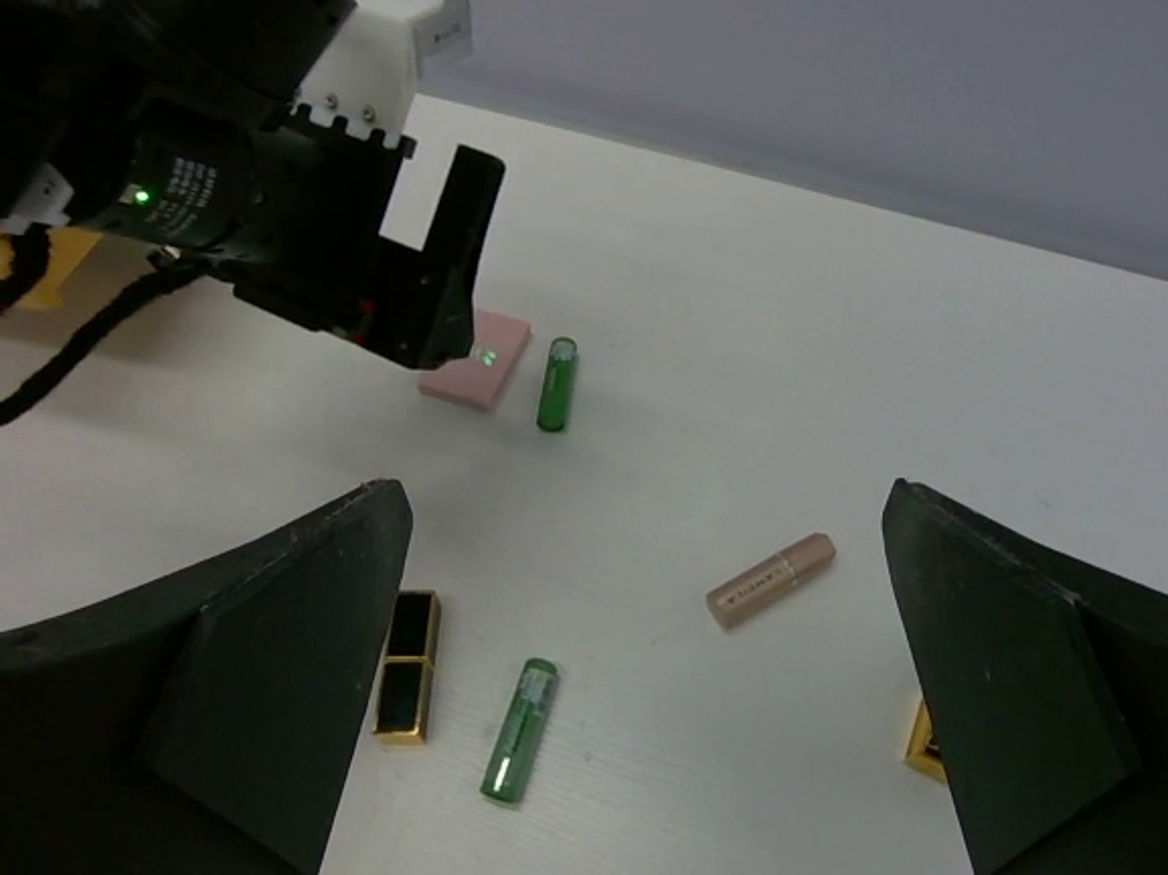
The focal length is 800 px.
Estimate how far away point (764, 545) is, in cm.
47.5
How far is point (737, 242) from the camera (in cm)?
62.7
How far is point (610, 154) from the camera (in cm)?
68.5
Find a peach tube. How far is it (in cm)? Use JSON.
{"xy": [772, 580], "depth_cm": 44.6}
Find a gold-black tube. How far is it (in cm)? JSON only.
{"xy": [409, 665], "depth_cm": 40.5}
